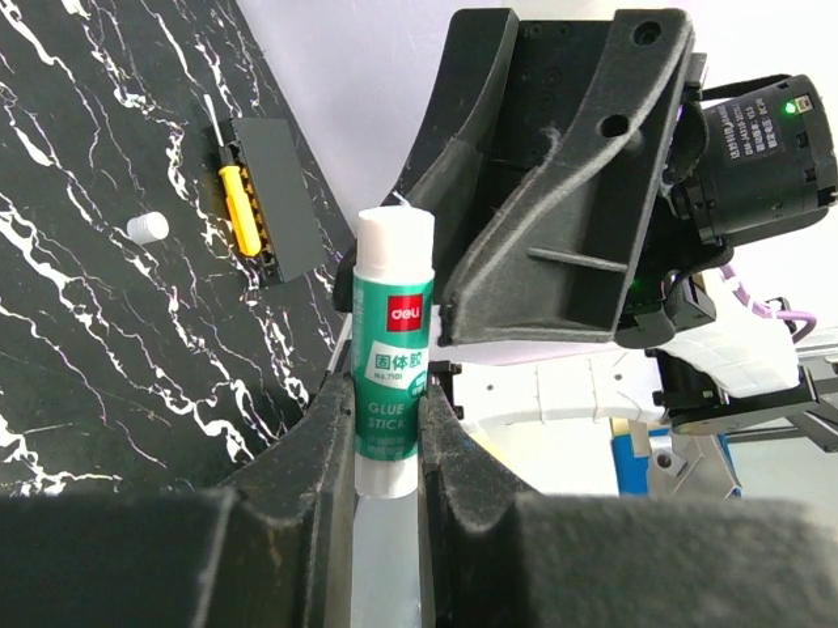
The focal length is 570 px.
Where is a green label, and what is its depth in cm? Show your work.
Location: (392, 308)
Edge pixels: (384, 460), (392, 286)
Span in pixels = sqrt((392 - 384)^2 + (460 - 286)^2) = 174 px
Physical span ≈ 4.3 cm
Depth = focal length * physical span / span in pixels = 570 * 4.3 / 174 = 14.1 cm
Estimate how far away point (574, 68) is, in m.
0.187
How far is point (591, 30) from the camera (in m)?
0.184
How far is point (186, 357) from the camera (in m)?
0.443
